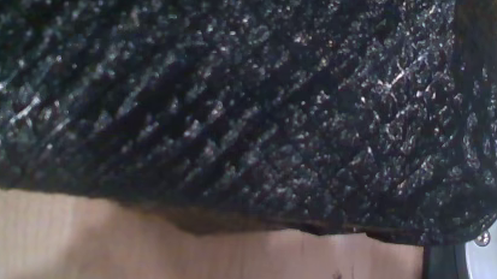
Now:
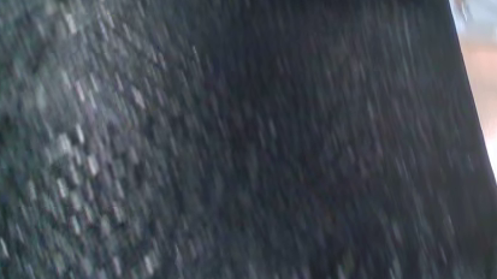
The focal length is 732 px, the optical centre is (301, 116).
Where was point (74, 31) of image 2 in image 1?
out of view
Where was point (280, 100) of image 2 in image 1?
out of view
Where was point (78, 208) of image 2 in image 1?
out of view
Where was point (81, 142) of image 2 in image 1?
out of view
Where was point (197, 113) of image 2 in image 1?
out of view
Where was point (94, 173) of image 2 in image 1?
out of view
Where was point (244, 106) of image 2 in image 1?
out of view
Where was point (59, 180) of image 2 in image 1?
out of view
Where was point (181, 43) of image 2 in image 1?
out of view
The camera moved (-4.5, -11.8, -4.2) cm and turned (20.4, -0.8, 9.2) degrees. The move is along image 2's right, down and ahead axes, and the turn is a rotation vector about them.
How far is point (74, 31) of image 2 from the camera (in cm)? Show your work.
Same point in image 1: out of view, so can't triangulate
Estimated depth ≈ 40.2 cm
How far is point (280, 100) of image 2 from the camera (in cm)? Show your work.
Same point in image 1: out of view, so can't triangulate
Estimated depth ≈ 41.3 cm
